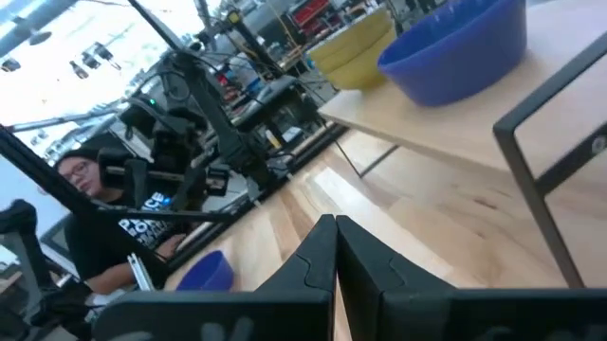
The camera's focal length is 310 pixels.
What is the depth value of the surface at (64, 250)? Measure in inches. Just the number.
51.9

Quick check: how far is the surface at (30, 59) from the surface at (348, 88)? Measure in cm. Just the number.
481.0

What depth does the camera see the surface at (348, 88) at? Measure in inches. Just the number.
16.2

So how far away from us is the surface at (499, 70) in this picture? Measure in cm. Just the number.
22.4

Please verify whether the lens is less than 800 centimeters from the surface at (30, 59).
Yep.

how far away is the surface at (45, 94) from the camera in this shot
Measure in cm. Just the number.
378.4

